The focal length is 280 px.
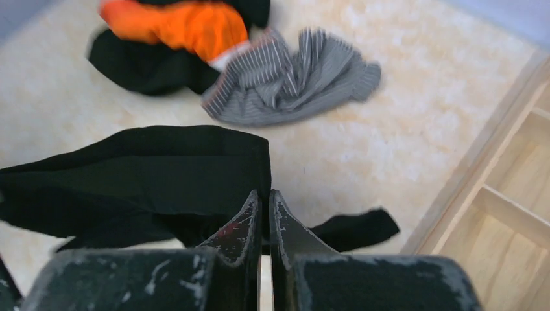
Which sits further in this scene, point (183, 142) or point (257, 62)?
point (257, 62)

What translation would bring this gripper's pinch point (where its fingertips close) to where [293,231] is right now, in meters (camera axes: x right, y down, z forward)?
(0.010, 0.003, -0.059)

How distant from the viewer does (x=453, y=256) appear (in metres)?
0.303

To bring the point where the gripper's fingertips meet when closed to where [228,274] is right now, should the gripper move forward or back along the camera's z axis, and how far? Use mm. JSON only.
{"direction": "back", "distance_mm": 106}

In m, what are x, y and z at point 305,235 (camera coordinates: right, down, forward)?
(0.009, 0.024, 0.087)

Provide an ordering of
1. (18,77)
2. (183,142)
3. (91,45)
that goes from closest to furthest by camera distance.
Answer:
(183,142), (91,45), (18,77)

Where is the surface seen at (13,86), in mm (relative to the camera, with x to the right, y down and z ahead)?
(-450, -122, 477)

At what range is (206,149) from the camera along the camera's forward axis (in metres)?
0.205

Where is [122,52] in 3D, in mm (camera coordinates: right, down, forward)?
(-229, -156, 415)

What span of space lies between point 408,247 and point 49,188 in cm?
36.4

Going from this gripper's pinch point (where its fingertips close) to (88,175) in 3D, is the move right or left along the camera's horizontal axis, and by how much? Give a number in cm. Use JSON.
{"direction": "left", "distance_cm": 15.6}

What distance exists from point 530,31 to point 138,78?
56.2 cm

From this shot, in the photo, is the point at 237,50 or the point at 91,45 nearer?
the point at 237,50

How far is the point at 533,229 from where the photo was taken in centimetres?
28.3

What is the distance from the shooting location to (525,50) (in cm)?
38.0

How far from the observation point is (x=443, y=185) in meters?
0.333

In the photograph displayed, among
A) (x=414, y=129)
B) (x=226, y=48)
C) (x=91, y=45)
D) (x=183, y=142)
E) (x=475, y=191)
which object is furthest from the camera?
(x=91, y=45)

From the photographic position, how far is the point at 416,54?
0.398 metres

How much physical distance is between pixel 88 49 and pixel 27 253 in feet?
1.103

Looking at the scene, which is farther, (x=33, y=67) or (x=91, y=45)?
(x=33, y=67)

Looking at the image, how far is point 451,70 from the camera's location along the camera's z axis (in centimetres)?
38.2

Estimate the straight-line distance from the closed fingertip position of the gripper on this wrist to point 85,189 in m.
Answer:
0.188

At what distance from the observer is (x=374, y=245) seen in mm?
318

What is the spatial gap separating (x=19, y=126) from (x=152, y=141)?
0.386 m

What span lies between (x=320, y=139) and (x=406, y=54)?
7.11 inches

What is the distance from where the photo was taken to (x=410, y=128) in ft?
1.188

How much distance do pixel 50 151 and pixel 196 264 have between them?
51.3 centimetres
